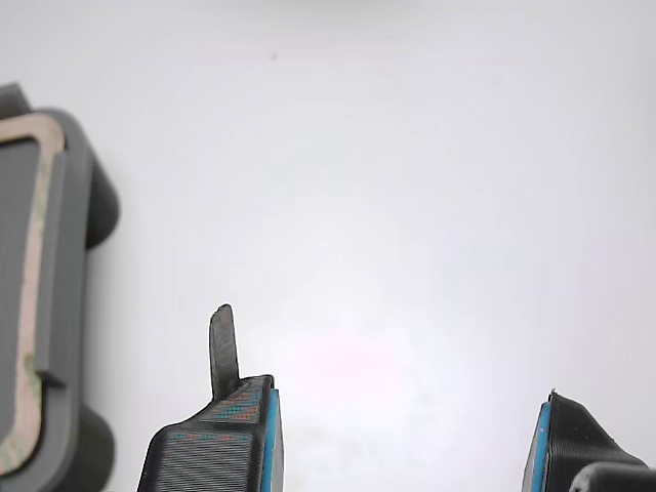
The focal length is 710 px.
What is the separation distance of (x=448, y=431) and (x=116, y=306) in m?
0.156

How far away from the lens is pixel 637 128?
0.339 m

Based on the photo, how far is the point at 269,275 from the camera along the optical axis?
1.019 ft

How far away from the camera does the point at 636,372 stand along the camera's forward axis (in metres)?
0.284

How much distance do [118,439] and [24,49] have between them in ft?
0.836

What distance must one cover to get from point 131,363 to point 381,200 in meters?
0.135

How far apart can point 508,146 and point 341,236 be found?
0.096 m

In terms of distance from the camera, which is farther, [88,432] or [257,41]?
[257,41]

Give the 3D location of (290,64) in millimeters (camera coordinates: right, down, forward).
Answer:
(-26, -105, 361)

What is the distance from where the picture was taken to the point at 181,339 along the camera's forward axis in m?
0.299

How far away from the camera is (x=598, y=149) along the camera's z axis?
33.4 centimetres

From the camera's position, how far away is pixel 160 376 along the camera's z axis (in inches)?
11.52

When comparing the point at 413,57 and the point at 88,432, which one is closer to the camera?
the point at 88,432

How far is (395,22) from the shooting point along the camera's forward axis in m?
0.373

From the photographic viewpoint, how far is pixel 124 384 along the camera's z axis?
29.1cm

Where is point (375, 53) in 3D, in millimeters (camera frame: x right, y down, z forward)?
(19, -111, 362)

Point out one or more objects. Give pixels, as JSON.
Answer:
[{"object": "holder", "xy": [74, 267]}]
